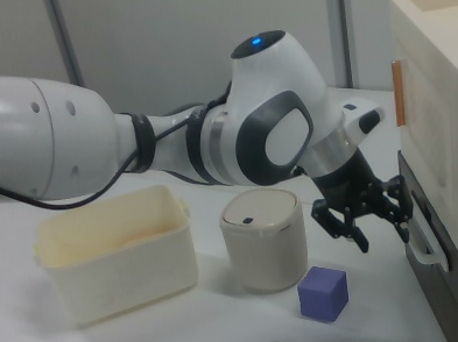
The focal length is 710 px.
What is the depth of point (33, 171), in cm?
58.9
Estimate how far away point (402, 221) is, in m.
0.974
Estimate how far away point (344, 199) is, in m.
0.917
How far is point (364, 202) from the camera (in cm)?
94.1
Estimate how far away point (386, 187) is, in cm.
93.6
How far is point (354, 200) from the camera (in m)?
0.952
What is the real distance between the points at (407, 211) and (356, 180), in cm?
9.2
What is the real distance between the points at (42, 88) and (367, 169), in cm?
43.5
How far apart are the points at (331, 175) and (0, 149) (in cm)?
42.7
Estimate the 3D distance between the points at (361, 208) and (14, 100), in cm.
49.4
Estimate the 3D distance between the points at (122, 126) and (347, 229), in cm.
35.5
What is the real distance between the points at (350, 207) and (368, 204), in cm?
2.7
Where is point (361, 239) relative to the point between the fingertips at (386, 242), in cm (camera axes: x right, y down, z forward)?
-3.5, -0.5, 0.1
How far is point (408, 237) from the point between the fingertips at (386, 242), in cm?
3.8
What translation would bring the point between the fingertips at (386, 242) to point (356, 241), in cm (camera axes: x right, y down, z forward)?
-4.4, -0.2, -0.9
